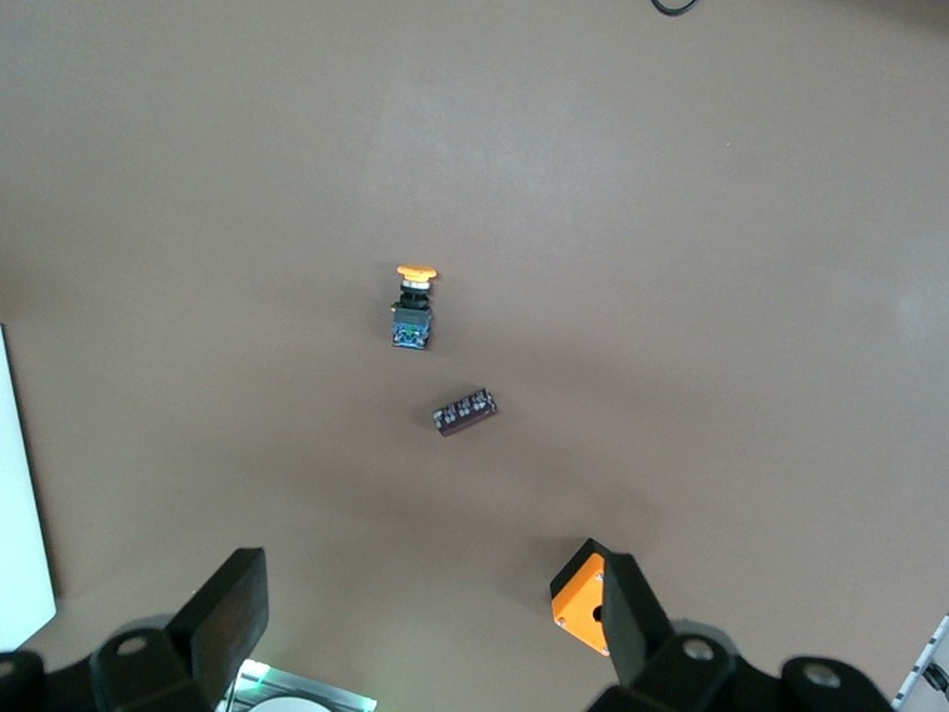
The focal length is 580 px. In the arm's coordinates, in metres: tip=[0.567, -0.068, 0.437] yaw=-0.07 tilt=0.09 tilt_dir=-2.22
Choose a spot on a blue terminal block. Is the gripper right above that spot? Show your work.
Blue terminal block: at (409, 312)
Going straight down, the gripper lands at: (483, 336)
Error right in the image ≈ -0.070 m
Error up in the image ≈ 0.028 m
Image right, in the arm's axes = (cos(yaw), sin(yaw)) = (cos(-0.07), sin(-0.07)) = (0.998, -0.070)
Image up, in the arm's axes = (-sin(yaw), cos(yaw)) = (0.070, 0.998)
Move = error right · image right + error up · image up = -0.070 · (0.998, -0.070) + 0.028 · (0.070, 0.998) = (-0.068, 0.033) m
New position = tip + move = (0.567, -0.068) + (-0.068, 0.033) = (0.499, -0.035) m
Length of the move = √((-0.068)² + 0.033²) = 0.076 m
Lined up (within 0.02 m)? 0.076 ≥ 0.02, so no
